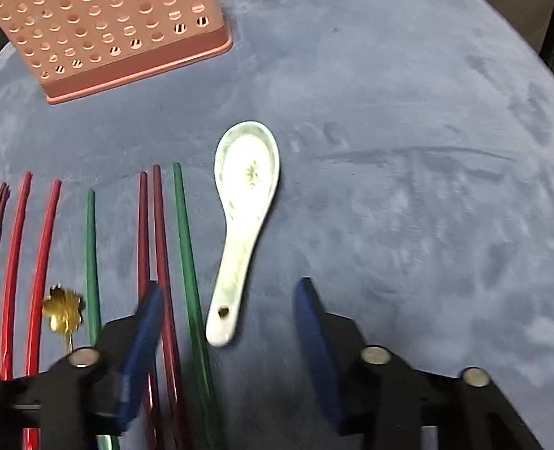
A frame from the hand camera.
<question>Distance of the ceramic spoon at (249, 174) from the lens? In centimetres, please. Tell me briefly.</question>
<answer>Somewhere near 19.1 cm.</answer>
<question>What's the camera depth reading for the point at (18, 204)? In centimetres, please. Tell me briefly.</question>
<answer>The depth is 20.9 cm.</answer>
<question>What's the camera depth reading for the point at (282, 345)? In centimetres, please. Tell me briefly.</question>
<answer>Roughly 15.7 cm.</answer>
